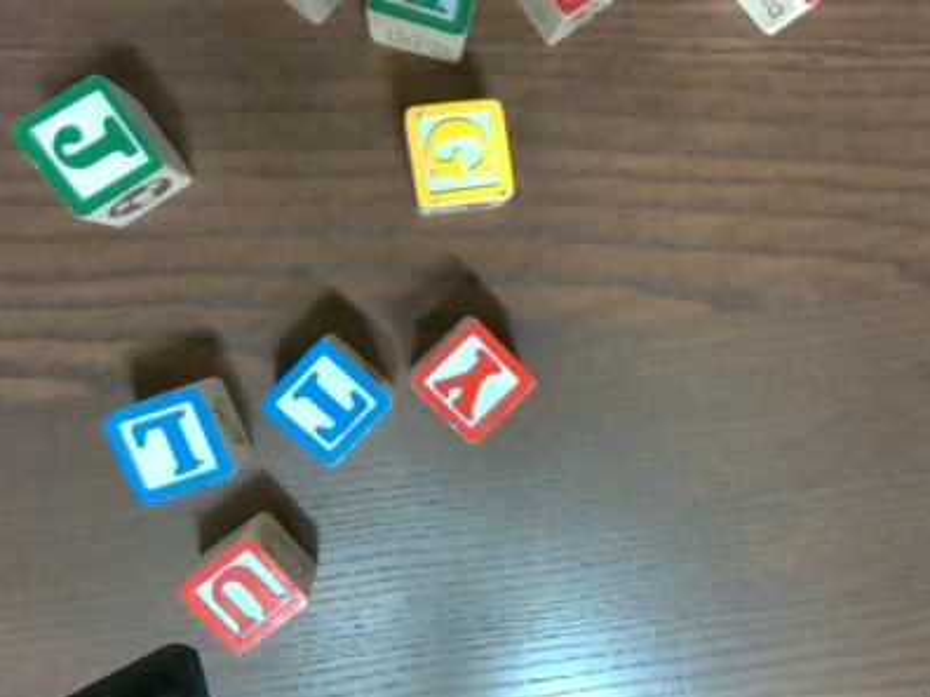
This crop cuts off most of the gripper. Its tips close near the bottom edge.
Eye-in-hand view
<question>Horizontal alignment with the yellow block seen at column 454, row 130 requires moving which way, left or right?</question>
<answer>left</answer>
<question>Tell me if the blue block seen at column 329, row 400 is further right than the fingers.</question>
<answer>nope</answer>
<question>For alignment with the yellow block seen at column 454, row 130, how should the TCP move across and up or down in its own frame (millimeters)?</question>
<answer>left by 34; up by 50</answer>
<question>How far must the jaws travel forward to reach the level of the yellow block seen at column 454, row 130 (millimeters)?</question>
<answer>178</answer>
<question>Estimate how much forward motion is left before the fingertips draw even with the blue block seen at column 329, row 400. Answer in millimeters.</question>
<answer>148</answer>
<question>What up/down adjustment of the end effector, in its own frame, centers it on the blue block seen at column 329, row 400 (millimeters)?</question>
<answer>down by 27</answer>
